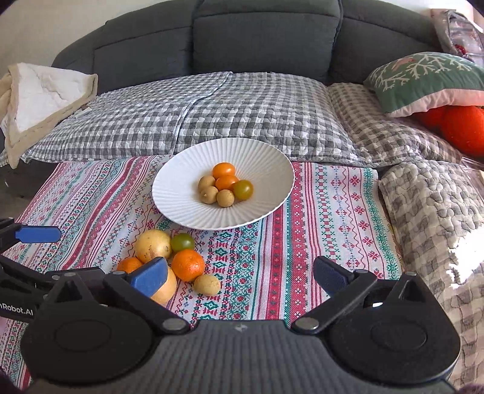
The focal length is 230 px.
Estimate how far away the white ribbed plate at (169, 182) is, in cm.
33.3
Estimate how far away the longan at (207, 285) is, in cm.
24.6
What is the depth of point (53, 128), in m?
0.69
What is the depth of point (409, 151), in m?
0.30
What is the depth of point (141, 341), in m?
0.04
